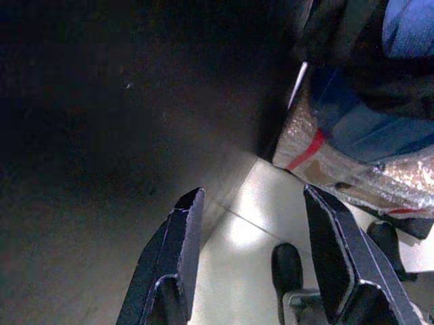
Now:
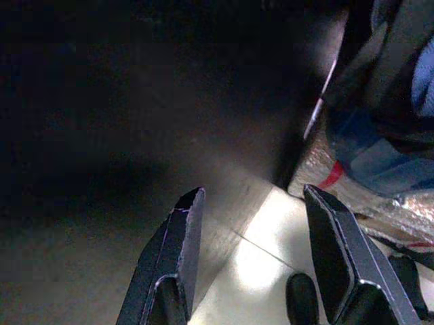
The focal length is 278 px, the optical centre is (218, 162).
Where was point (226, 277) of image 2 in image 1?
[212, 249]
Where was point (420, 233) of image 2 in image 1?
[399, 200]
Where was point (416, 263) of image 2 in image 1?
[396, 229]
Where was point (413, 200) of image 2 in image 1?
[393, 166]
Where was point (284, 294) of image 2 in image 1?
[270, 263]
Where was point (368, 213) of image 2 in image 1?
[350, 181]
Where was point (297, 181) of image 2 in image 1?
[280, 151]
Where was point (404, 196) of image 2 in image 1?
[384, 162]
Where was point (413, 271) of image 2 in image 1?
[393, 238]
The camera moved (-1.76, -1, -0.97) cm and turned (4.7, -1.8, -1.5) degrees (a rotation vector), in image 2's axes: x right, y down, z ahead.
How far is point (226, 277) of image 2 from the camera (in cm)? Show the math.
In image 1: (212, 249)
Lens distortion: small
Corrected for the turn = (212, 249) rotated by (-4.7, 1.8, 1.5) degrees = (218, 275)
Disparity in x = 218 - 226 = -8 px, too small to triangulate
Estimated depth ~ 64.3 cm
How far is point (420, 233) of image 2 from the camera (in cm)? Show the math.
In image 1: (399, 200)
Lens distortion: small
Corrected for the turn = (399, 200) rotated by (-4.7, 1.8, 1.5) degrees = (413, 230)
Disparity in x = 413 - 420 = -7 px, too small to triangulate
Estimated depth ~ 46.6 cm
